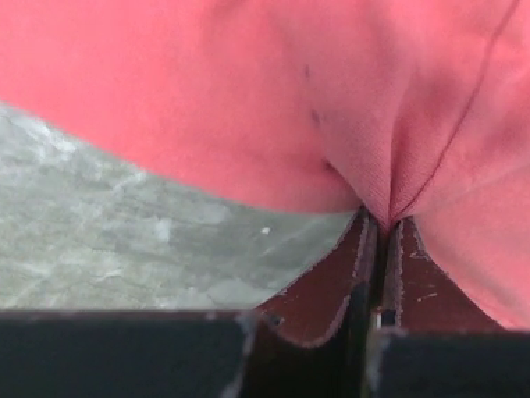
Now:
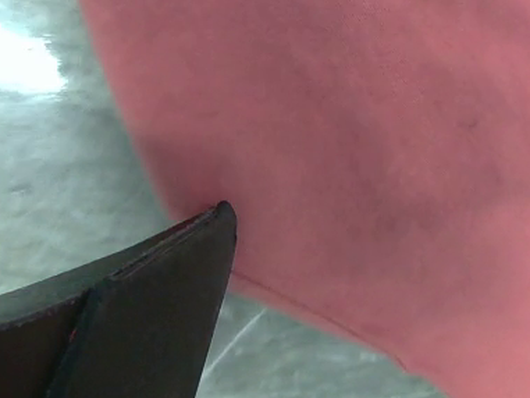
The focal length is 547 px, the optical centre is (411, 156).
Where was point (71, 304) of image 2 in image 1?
on the gripper
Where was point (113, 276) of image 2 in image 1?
on the gripper
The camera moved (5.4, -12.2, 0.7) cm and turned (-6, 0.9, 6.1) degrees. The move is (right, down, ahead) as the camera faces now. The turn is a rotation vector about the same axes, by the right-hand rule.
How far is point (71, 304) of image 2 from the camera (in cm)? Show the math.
In image 1: it moves with the camera, so can't triangulate
Depth by eye ≈ 8.1 cm
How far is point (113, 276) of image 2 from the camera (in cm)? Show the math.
In image 1: it moves with the camera, so can't triangulate
Depth by eye ≈ 9.4 cm
